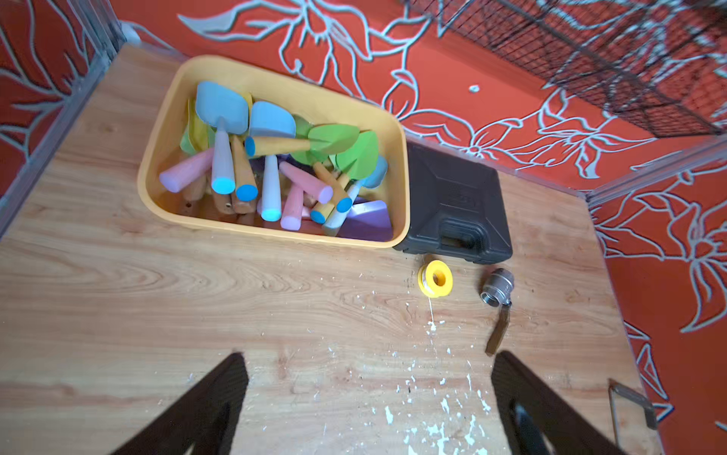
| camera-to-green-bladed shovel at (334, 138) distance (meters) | 0.467 |
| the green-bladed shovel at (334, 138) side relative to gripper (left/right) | left |
